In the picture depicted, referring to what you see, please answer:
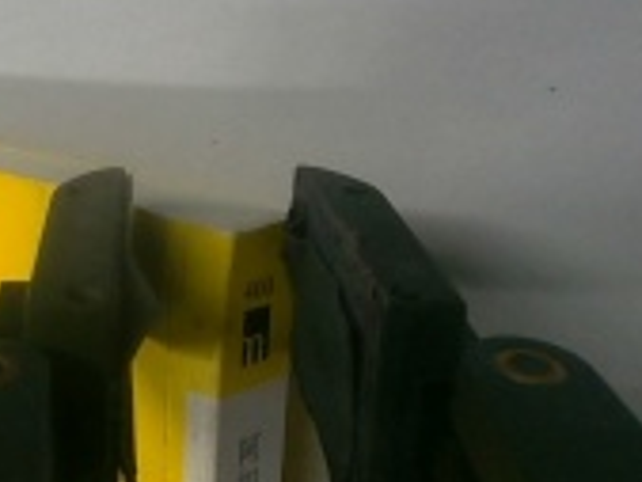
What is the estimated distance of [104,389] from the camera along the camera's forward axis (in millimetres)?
68

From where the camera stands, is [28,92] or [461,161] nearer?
[461,161]

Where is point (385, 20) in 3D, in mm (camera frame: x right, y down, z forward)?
(9, -31, 121)

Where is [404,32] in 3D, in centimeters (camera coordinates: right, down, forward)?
(1.1, -2.9, 11.9)

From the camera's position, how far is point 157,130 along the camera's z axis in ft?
0.468

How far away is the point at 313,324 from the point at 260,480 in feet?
0.076

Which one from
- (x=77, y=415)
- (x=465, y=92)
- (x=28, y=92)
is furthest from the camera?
(x=28, y=92)

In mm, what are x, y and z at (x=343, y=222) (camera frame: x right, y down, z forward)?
(2, -2, 86)

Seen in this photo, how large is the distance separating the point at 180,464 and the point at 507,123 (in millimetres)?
60

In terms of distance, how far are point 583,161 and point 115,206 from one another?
0.058 metres

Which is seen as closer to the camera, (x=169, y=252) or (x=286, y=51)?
(x=169, y=252)

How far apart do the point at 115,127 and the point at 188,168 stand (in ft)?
0.062

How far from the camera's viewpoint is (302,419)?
0.123 m

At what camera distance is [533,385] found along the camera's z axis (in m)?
0.071

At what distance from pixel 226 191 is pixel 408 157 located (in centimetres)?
3.2

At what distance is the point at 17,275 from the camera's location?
0.374ft

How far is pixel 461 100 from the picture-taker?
4.58 inches

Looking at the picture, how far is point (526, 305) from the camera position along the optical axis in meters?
0.114

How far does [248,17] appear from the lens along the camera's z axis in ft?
0.433

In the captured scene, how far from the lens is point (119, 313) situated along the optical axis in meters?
0.074

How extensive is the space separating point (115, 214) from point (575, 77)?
0.059 metres

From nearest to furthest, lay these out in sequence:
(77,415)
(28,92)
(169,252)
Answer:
1. (77,415)
2. (169,252)
3. (28,92)

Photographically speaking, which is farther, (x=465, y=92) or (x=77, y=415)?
(x=465, y=92)
